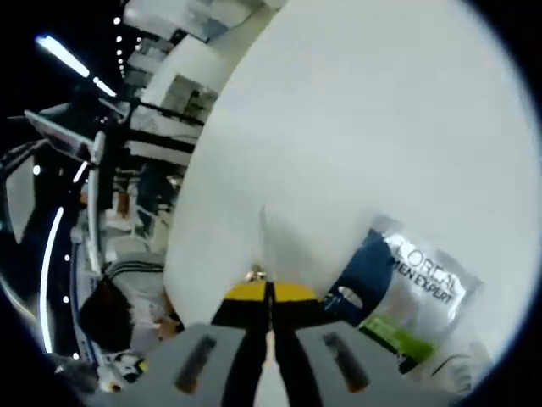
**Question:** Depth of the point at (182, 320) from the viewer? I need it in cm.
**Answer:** 30 cm

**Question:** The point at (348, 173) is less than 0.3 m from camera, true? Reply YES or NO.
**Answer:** YES

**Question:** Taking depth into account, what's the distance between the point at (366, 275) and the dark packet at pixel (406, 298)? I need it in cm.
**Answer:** 4 cm

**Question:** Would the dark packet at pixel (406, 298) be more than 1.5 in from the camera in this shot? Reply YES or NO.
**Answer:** YES

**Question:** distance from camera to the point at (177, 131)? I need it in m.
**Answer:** 1.39 m

